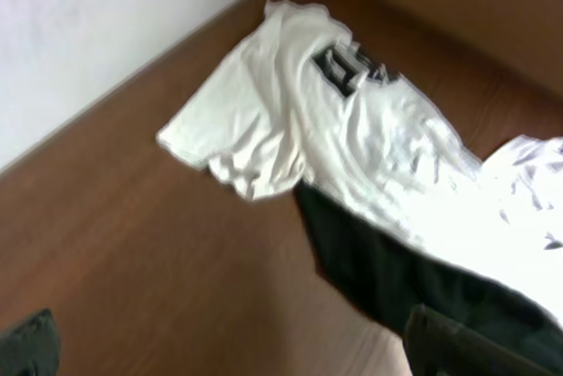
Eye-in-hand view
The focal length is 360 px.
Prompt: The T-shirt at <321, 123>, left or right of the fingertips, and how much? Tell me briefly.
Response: Looks like 10.9 centimeters to the right.

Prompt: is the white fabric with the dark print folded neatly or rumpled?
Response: It's rumpled and lying loose.

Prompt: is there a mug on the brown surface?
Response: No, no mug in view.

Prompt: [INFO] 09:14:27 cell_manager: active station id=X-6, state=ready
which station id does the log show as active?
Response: The active station id is X-6.

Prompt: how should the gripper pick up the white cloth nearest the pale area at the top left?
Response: Pinch a raised fold or a loose edge and lift slowly, so the dark fabric next to it doesn't get dragged along.

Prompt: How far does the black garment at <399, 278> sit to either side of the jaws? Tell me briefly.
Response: Something like 17.1 centimeters to the right.

